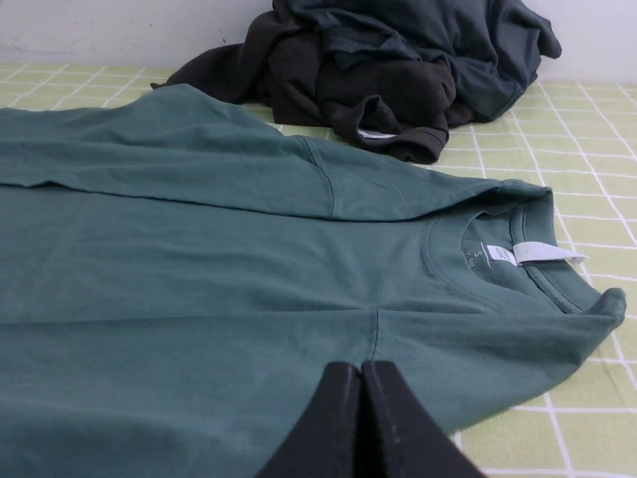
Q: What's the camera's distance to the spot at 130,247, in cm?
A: 43.3 cm
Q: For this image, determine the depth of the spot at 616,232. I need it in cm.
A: 45.4 cm
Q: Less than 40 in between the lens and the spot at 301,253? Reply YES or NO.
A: YES
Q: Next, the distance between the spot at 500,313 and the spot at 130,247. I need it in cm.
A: 25.8 cm
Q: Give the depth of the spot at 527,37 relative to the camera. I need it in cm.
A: 62.6 cm
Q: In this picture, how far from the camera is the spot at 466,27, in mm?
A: 572 mm
